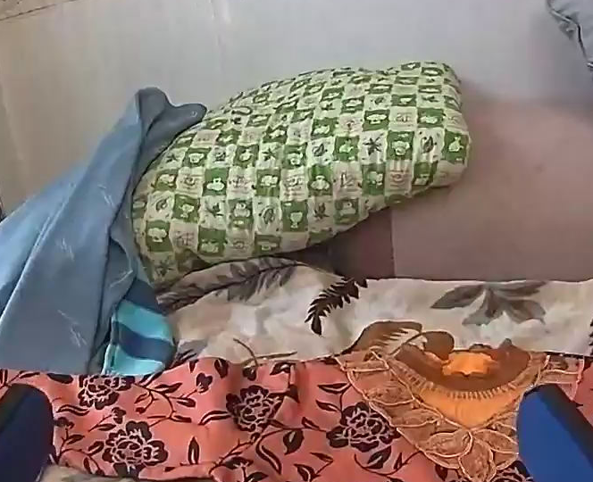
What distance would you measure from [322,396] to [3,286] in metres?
0.449

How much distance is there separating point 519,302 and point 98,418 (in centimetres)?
55.6

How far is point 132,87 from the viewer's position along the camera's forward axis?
1.125m

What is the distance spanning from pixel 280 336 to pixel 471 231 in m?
0.325

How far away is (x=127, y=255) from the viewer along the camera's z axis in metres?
0.702

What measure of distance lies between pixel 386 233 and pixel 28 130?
36.89 inches

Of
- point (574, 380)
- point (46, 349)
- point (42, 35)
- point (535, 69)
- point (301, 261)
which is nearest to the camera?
point (574, 380)

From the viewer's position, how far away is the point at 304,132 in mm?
780

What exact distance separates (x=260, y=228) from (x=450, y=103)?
1.106ft

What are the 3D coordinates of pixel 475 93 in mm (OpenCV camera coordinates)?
(351, -287, 1002)

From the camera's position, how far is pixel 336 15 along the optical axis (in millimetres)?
989

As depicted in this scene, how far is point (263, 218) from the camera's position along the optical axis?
2.443ft

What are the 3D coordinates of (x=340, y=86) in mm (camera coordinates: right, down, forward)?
(72, -250, 859)

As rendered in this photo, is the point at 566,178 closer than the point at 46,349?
No

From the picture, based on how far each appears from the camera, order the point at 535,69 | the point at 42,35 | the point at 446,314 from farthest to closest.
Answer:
1. the point at 42,35
2. the point at 535,69
3. the point at 446,314

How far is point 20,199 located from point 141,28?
0.572 meters

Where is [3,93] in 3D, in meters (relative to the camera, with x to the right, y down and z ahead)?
(-0.728, -0.366, 1.185)

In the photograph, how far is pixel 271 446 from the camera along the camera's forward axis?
1.681ft

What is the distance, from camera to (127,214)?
0.731 metres

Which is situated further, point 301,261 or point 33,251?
point 301,261

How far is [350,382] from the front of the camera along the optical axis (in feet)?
1.913

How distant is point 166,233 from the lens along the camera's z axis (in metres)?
0.734

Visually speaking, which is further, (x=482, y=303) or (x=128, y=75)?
(x=128, y=75)
